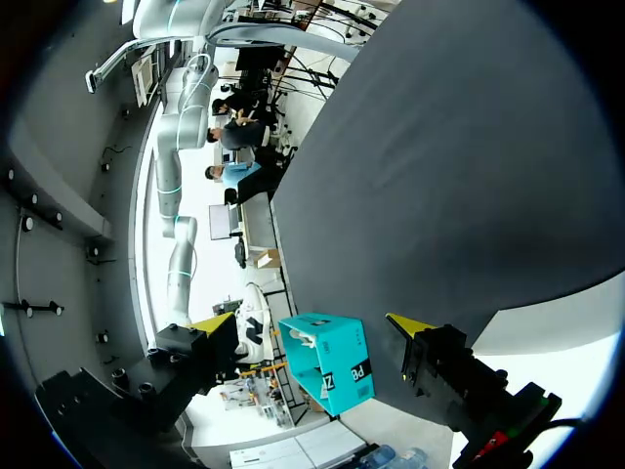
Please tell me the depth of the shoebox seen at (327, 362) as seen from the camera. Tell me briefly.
In this image, the depth of the shoebox seen at (327, 362) is roughly 485 millimeters.

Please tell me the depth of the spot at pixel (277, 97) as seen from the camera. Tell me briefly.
In this image, the depth of the spot at pixel (277, 97) is roughly 2914 millimeters.

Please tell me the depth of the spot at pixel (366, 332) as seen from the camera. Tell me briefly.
In this image, the depth of the spot at pixel (366, 332) is roughly 541 millimeters.

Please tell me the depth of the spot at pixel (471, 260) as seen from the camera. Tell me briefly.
In this image, the depth of the spot at pixel (471, 260) is roughly 263 millimeters.

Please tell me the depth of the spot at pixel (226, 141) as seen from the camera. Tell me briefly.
In this image, the depth of the spot at pixel (226, 141) is roughly 2493 millimeters.

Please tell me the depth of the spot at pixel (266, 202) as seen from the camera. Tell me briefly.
In this image, the depth of the spot at pixel (266, 202) is roughly 3867 millimeters.

